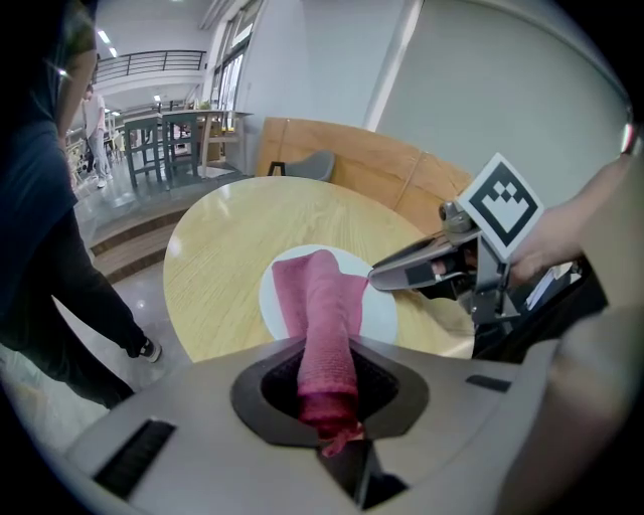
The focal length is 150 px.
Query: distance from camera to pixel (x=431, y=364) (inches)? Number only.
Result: 2.1
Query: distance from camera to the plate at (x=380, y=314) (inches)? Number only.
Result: 6.4
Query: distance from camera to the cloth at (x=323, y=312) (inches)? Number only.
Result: 3.9
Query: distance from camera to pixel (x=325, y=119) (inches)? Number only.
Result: 38.0
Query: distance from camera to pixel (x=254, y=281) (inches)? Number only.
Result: 6.3
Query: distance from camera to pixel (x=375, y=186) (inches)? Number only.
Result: 36.0
